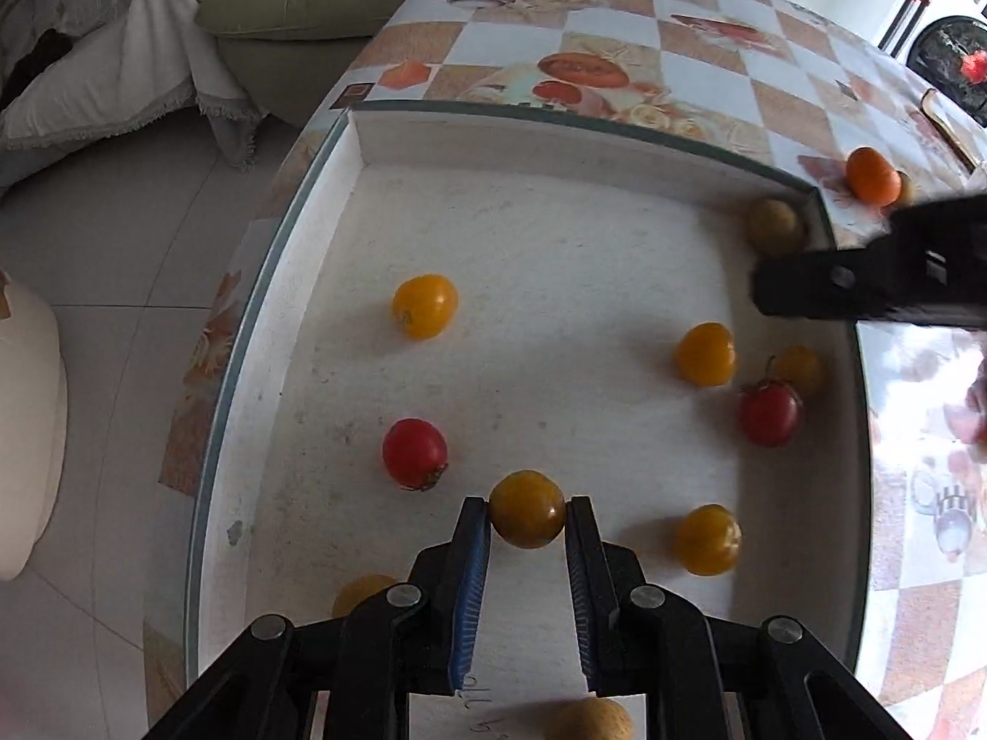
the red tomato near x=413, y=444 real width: 2.0 centimeters.
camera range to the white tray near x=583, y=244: 17.0 centimeters.
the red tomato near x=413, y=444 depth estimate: 12.6 centimeters.
